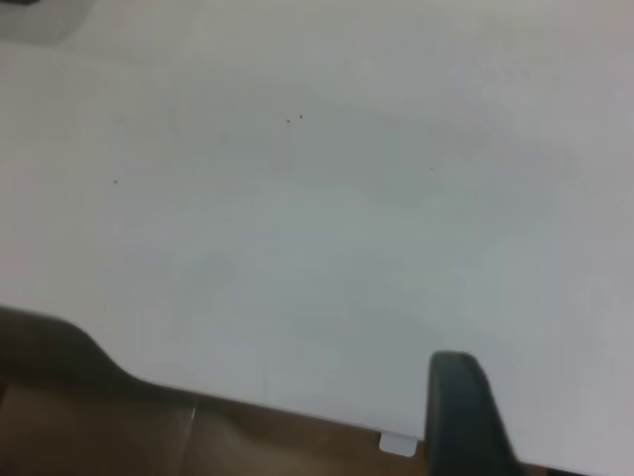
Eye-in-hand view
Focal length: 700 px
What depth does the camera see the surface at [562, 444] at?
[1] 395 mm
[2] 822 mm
1
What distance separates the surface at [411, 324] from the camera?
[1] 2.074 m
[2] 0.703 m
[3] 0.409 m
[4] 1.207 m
3
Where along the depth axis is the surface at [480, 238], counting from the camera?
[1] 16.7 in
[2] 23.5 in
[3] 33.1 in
1
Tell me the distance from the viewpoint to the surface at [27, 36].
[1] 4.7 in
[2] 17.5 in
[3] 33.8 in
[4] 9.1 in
2
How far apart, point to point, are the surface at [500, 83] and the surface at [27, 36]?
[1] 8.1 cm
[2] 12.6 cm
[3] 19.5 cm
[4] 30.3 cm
4
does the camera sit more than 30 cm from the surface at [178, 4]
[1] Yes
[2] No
1
